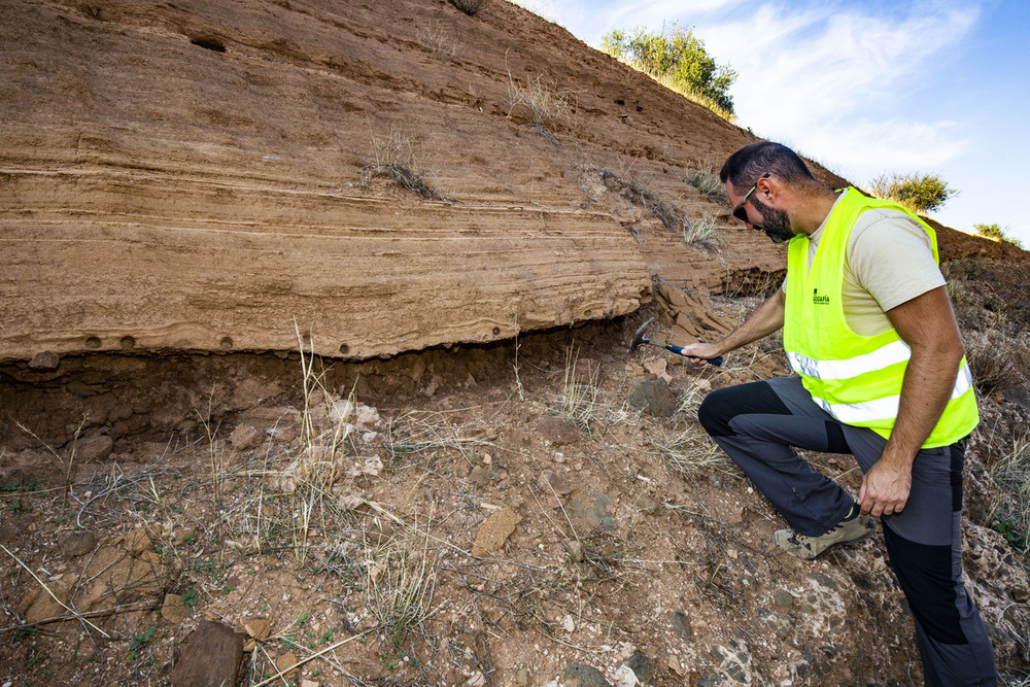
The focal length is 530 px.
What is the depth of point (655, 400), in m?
3.326
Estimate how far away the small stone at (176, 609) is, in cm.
171.3
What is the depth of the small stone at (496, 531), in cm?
218.9
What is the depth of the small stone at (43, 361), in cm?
210.4
